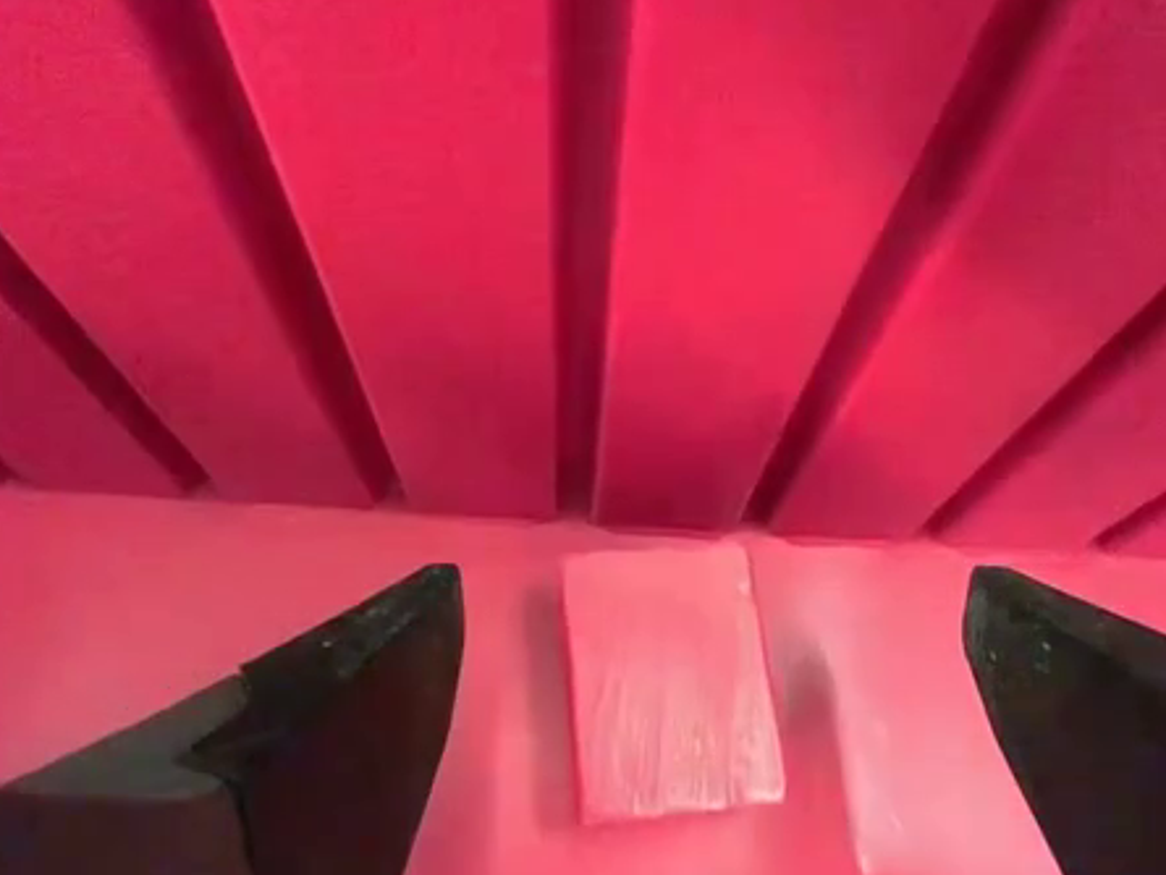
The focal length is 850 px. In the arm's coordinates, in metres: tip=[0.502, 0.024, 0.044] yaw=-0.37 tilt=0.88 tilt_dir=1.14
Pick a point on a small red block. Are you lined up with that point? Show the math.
Small red block: pixel (674, 719)
Going straight down, the gripper lands at: (694, 660)
Error right in the image ≈ -0.003 m
Error up in the image ≈ -0.009 m
Image right, in the arm's axes = (cos(yaw), sin(yaw)) = (cos(-0.37), sin(-0.37)) = (0.932, -0.362)
Image up, in the arm's axes = (-sin(yaw), cos(yaw)) = (0.362, 0.932)
Move = error right × image right + error up × image up = -0.003 × (0.932, -0.362) + (-0.009) × (0.362, 0.932) = (-0.006, -0.007) m
Target = tip + move = (0.502, 0.024) + (-0.006, -0.007) = (0.496, 0.017) m
Length of the move = √((-0.006)² + (-0.007)²) = 0.009 m
Lined up (within 0.02 m)? 0.009 < 0.02, so yes
